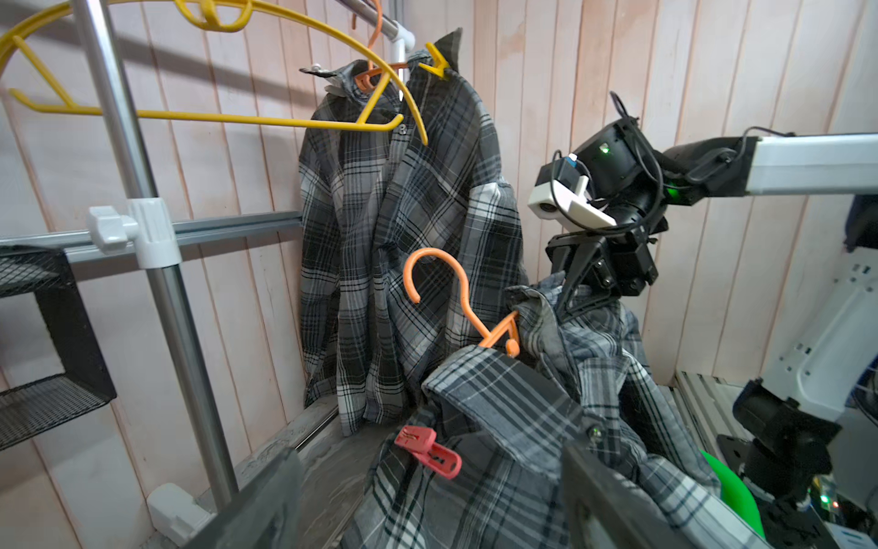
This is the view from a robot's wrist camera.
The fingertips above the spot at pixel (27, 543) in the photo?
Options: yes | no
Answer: yes
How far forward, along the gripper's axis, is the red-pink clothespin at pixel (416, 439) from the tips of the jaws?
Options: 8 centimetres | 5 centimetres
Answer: 8 centimetres
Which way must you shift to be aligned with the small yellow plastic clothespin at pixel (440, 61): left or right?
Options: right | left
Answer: right
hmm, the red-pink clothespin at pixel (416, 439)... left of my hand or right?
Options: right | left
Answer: left
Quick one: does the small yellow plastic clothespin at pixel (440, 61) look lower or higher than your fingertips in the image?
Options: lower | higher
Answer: higher
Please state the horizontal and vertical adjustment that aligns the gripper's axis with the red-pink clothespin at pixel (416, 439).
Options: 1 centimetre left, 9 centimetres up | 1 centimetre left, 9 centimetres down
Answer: 1 centimetre left, 9 centimetres down
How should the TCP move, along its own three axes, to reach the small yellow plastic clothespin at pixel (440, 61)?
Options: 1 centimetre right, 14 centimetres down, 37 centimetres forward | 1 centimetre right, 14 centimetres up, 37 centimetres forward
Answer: 1 centimetre right, 14 centimetres up, 37 centimetres forward
